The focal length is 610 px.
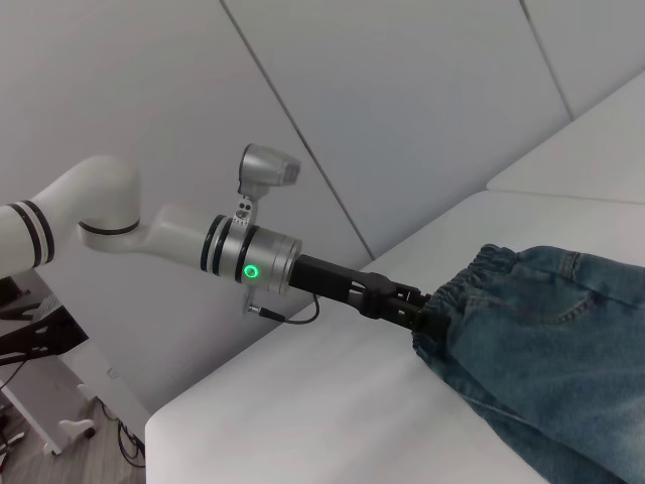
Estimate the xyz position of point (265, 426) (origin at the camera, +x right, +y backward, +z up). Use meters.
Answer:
(-0.067, -0.650, -0.193)

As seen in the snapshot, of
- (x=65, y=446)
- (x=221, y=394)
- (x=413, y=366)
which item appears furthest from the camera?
(x=65, y=446)

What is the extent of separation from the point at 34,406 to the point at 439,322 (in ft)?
10.22

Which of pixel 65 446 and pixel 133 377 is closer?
pixel 133 377

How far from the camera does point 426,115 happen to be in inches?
35.30

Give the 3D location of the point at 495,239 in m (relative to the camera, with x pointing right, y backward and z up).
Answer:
(0.203, -0.749, 0.005)

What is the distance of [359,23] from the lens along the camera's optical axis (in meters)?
0.84

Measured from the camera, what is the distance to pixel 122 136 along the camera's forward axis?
0.78 meters

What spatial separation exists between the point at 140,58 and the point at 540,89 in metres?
0.59

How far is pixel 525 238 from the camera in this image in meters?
0.71

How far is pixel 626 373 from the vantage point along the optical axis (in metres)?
0.42

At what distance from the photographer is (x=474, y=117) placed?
921 mm

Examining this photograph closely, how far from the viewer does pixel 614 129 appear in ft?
2.81

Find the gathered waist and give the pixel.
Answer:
[484, 272]

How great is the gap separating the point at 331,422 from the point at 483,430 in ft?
0.56

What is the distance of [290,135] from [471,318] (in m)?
0.40

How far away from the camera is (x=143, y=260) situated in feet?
2.74

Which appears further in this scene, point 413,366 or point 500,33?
point 500,33
